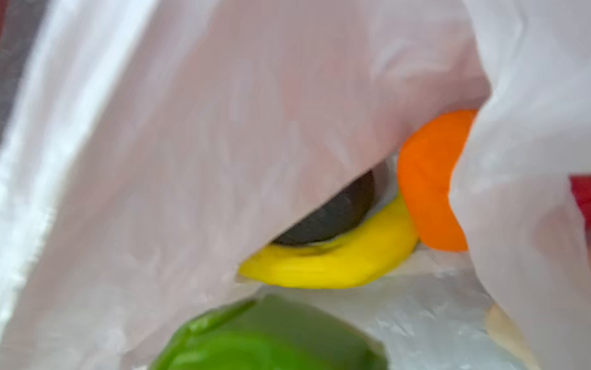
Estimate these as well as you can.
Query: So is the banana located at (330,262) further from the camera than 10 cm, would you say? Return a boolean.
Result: true
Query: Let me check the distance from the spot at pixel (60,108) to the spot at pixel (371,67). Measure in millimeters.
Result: 143 mm
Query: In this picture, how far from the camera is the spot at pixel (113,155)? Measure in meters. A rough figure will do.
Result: 0.12 m
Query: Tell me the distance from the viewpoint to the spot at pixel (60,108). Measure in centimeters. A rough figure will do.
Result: 10 cm
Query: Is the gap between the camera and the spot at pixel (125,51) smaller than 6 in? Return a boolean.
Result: true
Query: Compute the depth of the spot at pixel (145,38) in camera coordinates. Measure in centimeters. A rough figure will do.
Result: 10 cm
